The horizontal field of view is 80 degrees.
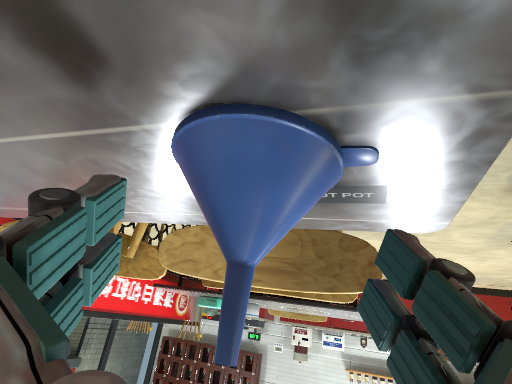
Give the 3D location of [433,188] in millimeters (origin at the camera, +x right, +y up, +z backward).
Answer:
(124, 2, -214)

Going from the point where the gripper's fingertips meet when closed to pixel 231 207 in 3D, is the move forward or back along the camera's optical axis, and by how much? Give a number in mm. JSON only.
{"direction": "forward", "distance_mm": 22}

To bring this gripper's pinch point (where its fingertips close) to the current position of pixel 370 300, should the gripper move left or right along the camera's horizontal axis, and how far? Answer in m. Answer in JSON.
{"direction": "right", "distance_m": 0.057}

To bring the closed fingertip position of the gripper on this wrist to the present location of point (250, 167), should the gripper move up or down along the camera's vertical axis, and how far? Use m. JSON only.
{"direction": "up", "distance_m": 0.040}

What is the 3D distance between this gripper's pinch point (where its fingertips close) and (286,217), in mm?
38

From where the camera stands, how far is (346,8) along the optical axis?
0.10m

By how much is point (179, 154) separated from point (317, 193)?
0.290 feet

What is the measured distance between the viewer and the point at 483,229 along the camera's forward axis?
7.307ft

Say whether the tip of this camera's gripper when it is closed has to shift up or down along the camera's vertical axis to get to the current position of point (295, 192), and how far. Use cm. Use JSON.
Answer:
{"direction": "up", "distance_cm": 2.7}

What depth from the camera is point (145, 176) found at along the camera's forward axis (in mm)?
266

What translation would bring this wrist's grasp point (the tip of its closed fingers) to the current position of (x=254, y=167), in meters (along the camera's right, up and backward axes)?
(0.001, 0.040, -0.015)

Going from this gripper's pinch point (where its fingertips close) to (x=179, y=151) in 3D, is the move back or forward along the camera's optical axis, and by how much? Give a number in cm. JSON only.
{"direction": "forward", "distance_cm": 4.1}

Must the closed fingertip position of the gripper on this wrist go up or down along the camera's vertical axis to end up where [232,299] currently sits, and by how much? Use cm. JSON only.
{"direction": "down", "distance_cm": 3.2}

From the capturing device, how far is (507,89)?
0.13 m

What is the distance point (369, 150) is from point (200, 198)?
0.339ft

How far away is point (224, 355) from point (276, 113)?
127 mm

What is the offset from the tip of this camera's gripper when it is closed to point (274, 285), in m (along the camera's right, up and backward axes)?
(0.043, -0.182, -0.537)

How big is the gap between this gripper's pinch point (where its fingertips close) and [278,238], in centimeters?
3.9

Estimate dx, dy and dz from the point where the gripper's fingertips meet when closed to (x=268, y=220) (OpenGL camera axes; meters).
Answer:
(0.009, 0.011, -0.024)

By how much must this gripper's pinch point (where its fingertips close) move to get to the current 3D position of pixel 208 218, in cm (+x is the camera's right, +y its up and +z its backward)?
(-2.6, 1.1, -3.6)
